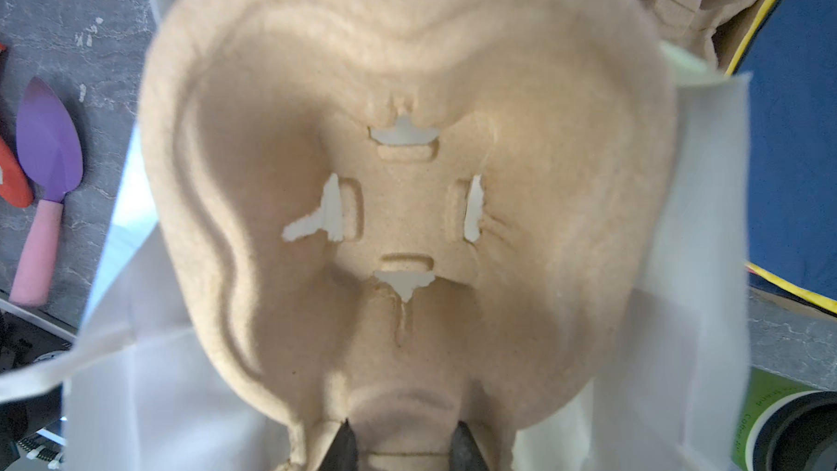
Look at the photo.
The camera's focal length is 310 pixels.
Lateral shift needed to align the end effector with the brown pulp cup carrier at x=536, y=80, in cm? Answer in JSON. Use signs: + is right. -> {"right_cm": 2.8}
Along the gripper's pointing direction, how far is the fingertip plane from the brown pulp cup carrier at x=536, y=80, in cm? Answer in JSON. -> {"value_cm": 0.8}
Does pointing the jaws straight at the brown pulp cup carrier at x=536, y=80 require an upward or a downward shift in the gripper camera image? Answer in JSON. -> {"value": "up"}
